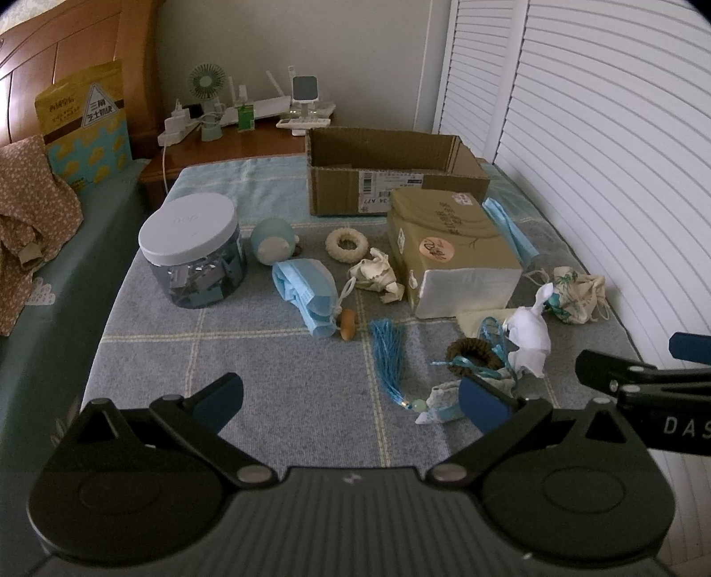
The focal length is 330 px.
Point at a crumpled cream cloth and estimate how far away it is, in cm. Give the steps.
Pixel: (378, 275)
Edge pixels: (365, 258), (386, 303)
Apparent size = √((386 − 365)² + (303 − 258)²) = 50 px
Actual size ≈ 4.6 cm
Depth = focal length × actual size ÷ apparent size = 330 × 4.6 ÷ 50 = 30.4 cm
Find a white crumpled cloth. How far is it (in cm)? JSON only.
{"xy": [528, 337], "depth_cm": 25.0}
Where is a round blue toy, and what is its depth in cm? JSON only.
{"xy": [271, 239], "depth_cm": 30.7}
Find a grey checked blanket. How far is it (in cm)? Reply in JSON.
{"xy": [276, 368], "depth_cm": 25.7}
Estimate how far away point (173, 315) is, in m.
0.29
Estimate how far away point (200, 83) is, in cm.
63.7
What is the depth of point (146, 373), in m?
0.24
